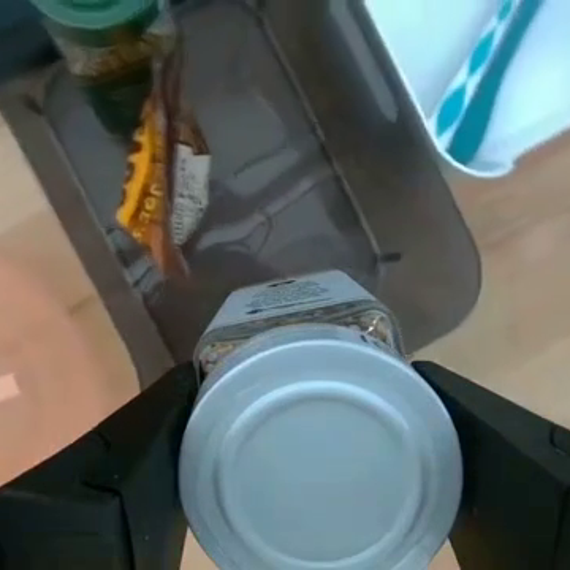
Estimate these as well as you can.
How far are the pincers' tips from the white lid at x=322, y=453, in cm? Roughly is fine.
4 centimetres
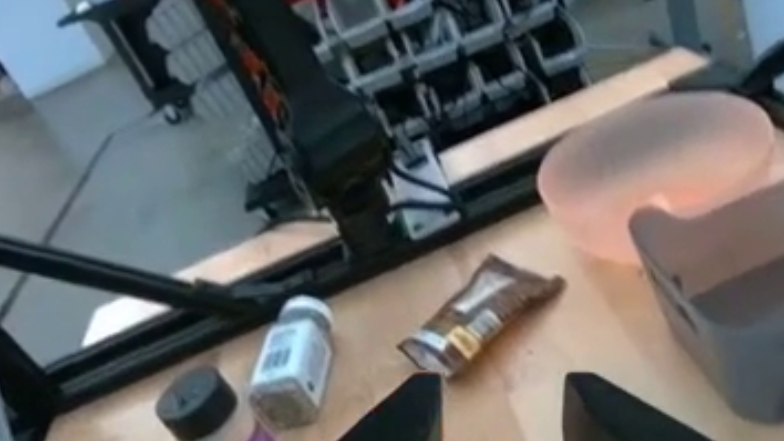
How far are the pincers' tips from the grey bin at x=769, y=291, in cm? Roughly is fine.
42 centimetres
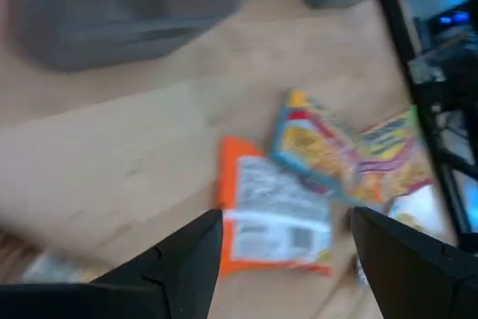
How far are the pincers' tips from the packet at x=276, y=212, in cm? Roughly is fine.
17 centimetres
